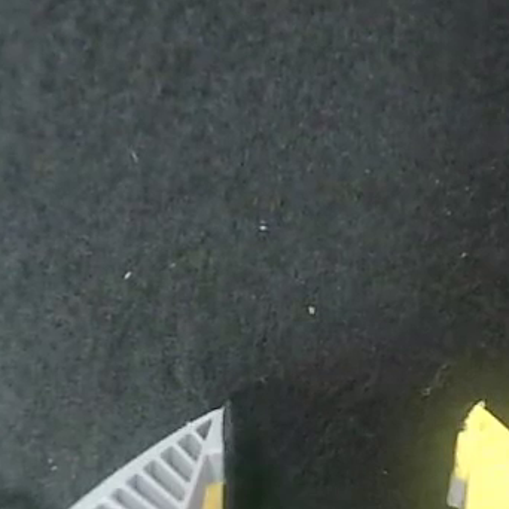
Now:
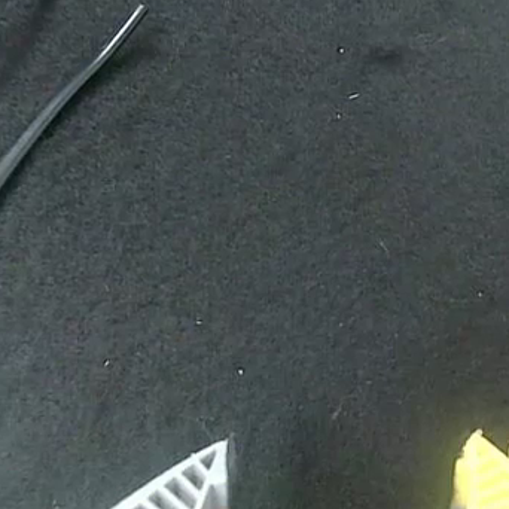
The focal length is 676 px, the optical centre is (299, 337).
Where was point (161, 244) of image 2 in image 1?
[219, 87]
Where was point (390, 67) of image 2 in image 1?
out of view
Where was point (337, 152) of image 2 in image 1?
out of view
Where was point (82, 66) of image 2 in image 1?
out of view
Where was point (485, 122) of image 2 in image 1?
out of view
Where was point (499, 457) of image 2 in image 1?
on the gripper
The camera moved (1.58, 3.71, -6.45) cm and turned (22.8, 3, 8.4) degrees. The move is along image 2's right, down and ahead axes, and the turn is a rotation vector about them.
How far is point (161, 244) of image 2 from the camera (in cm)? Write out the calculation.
Same point in image 1: (219, 87)
Lens distortion: small
Without the rotation = (219, 87) rotated by (-22.8, -3, -8.4) degrees = (174, 381)
Shift in y = 381 - 244 = 137 px
Pixels from centre = 381 - 337 = 44 px
Depth = (focal length × move down - pixels from centre × move ahead) / shift = (676 × 3.71 - 44 × (-6.45)) / 137 = (2507.96 - (-283.8)) / 137 = 2791.76 / 137 = 20.4 cm
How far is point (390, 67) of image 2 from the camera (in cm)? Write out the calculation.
Same point in image 1: out of view, so can't triangulate
Depth by eye ≈ 24.8 cm
